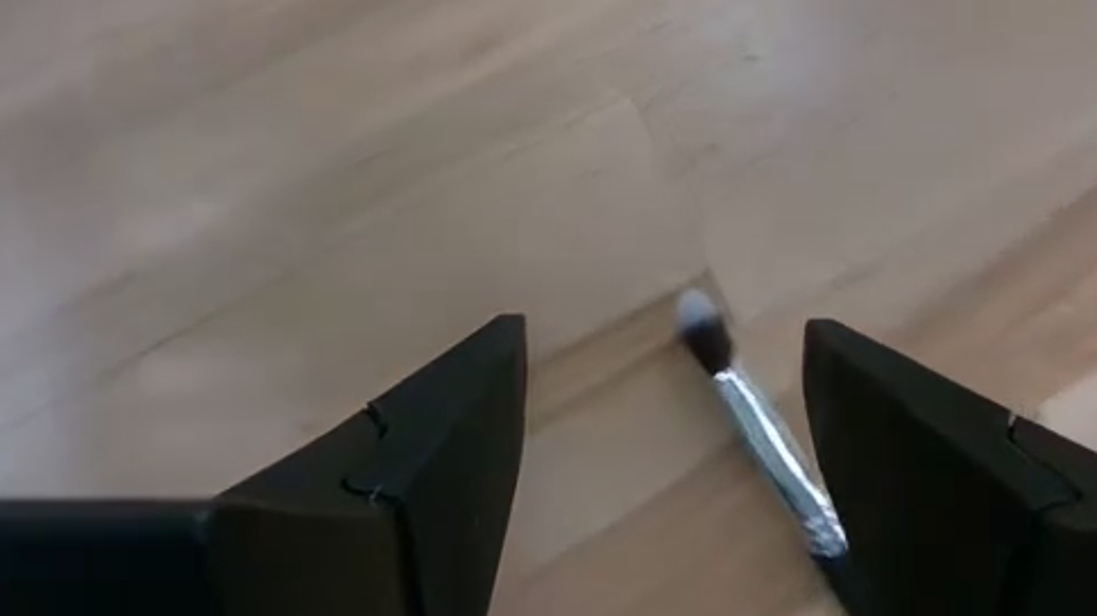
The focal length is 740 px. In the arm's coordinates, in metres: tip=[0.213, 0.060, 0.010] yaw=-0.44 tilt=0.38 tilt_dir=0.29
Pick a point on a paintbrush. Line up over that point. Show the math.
Paintbrush: at (758, 429)
Going straight down, the gripper lands at: (650, 350)
Error right in the image ≈ 0.019 m
Error up in the image ≈ -0.015 m
Image right, in the arm's axes = (cos(yaw), sin(yaw)) = (cos(-0.44), sin(-0.44)) = (0.905, -0.426)
Image up, in the arm's axes = (-sin(yaw), cos(yaw)) = (0.426, 0.905)
Move = error right × image right + error up × image up = 0.019 × (0.905, -0.426) + (-0.015) × (0.426, 0.905) = (0.011, -0.022) m
Target = tip + move = (0.213, 0.060) + (0.011, -0.022) = (0.224, 0.038) m
Length of the move = √(0.011² + (-0.022)²) = 0.025 m
Lined up before the move (within 0.02 m)? 0.025 ≥ 0.02, so no
